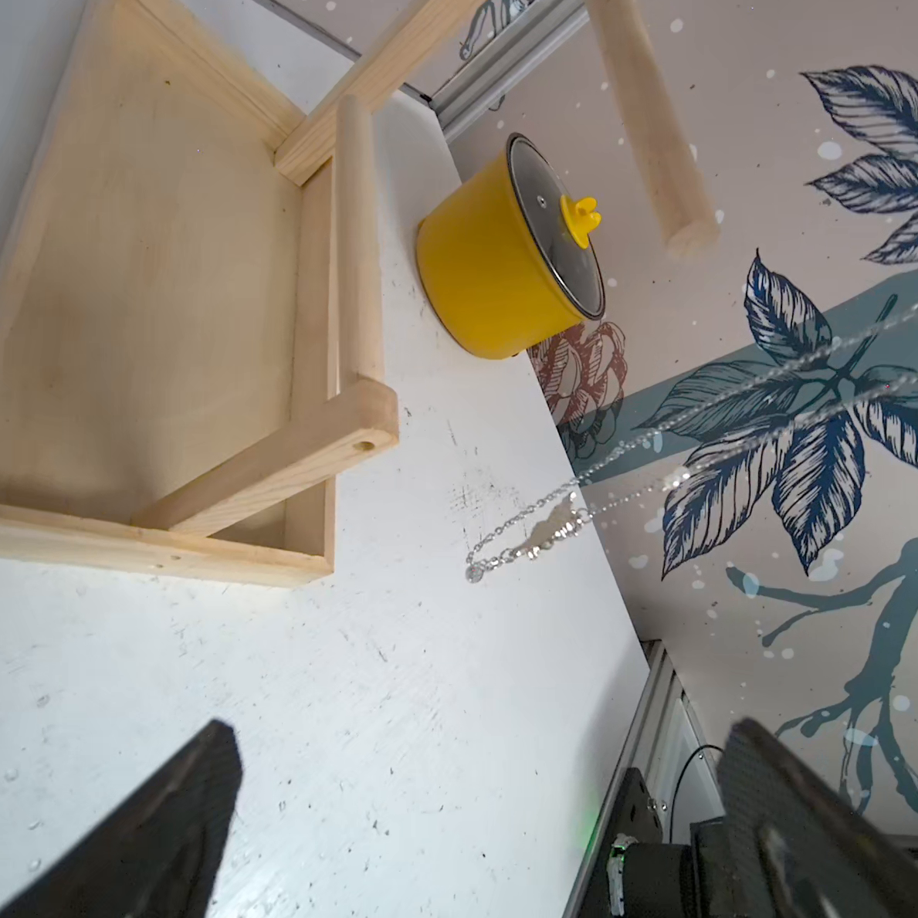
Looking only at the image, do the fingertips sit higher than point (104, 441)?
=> No.
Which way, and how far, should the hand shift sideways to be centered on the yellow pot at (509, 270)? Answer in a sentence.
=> Relative to the jaws, the side-to-side position of the yellow pot is 2.7 cm to the right.
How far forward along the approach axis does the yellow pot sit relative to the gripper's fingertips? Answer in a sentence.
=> Along the gripper's pointing direction, the yellow pot lies ahead of the fingertips by 39.4 cm.
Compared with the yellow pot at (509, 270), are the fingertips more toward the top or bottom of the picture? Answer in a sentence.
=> The fingertips are nearer the bottom of the picture than the yellow pot at (509, 270).
